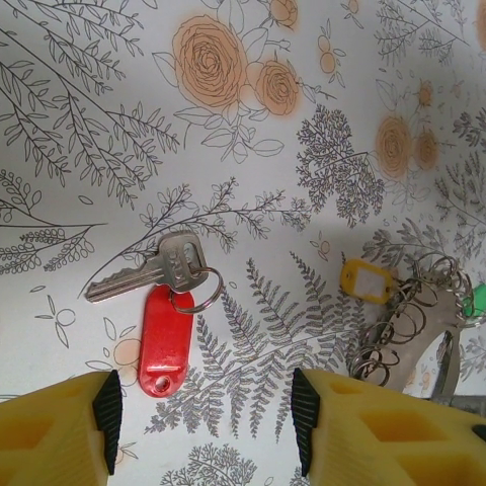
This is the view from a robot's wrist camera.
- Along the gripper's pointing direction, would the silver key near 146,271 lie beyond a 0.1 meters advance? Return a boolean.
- false
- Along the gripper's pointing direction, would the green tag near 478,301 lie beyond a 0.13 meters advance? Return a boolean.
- true
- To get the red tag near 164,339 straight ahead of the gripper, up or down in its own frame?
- down
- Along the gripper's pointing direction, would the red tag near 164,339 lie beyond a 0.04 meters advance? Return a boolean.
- true
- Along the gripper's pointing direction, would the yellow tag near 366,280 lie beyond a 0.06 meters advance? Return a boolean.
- true
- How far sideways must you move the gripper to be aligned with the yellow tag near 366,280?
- 10.1 centimeters to the right
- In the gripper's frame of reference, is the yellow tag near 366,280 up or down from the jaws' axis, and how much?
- 5.6 centimeters down
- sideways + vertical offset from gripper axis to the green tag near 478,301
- 23.7 centimeters to the right; 12.0 centimeters down
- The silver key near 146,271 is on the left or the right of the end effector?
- left
